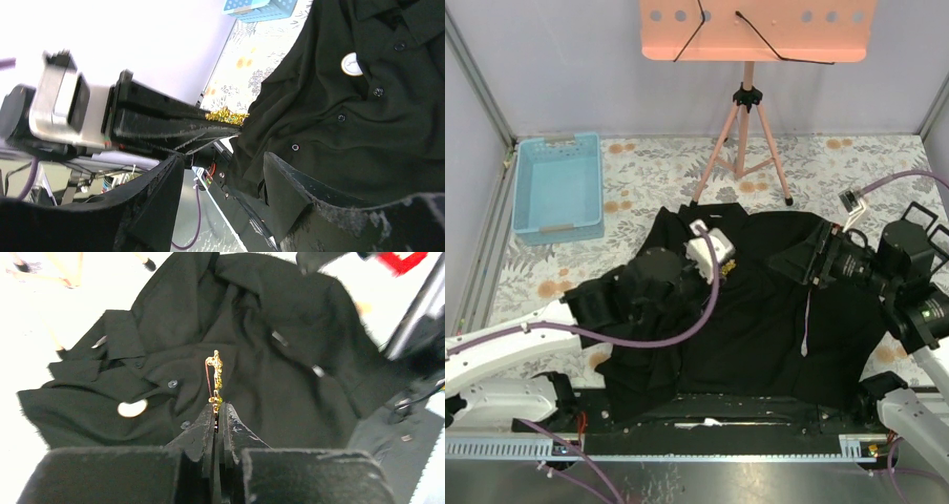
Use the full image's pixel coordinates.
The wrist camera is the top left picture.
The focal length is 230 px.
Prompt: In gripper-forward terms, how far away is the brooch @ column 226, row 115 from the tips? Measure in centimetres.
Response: The brooch @ column 226, row 115: 8.0 centimetres.

